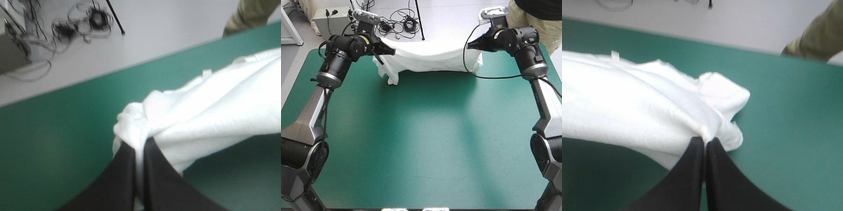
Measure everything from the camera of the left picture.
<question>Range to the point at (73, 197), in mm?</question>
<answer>It's 346 millimetres away.</answer>
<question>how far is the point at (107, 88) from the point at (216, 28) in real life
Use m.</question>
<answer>roughly 1.415 metres</answer>
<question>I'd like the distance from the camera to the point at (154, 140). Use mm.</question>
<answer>It's roughly 109 millimetres from the lens.</answer>
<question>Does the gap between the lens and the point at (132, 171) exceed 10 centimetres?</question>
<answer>Nope</answer>
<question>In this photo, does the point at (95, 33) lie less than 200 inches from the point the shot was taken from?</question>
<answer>Yep</answer>
